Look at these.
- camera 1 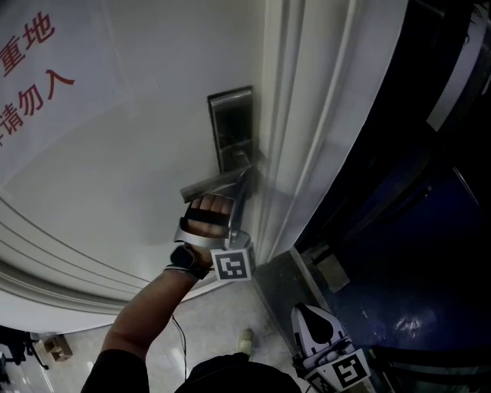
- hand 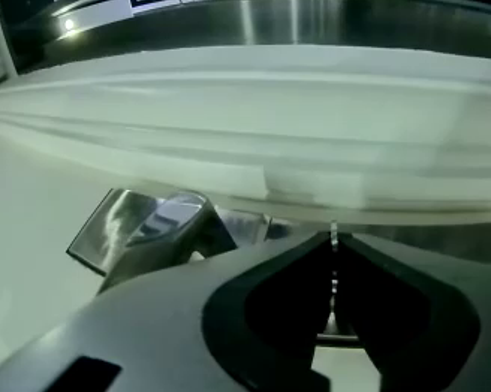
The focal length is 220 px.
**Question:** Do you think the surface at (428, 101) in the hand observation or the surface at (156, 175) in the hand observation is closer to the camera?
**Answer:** surface at (428, 101) in the hand observation

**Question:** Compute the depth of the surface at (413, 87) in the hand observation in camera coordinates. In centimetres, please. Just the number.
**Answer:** 13.8

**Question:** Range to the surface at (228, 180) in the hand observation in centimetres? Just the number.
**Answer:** 16.8

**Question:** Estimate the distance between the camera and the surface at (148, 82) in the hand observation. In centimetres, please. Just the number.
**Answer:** 24.5

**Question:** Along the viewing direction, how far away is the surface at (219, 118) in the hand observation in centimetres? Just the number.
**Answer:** 18.7

